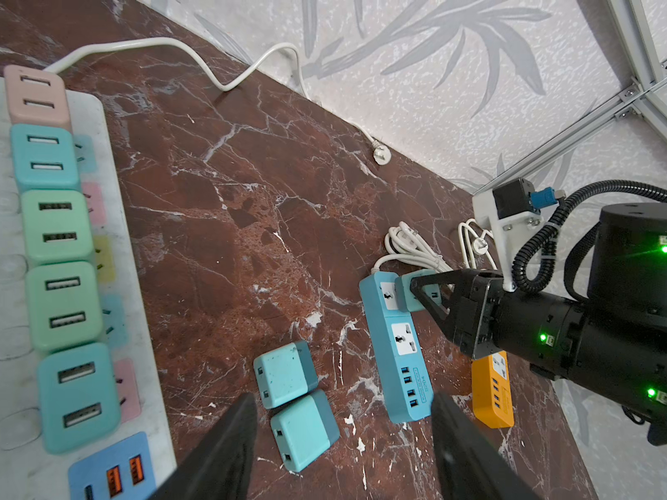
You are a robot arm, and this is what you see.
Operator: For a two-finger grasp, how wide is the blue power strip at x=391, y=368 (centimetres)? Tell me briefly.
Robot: Somewhere near 5.4 centimeters.
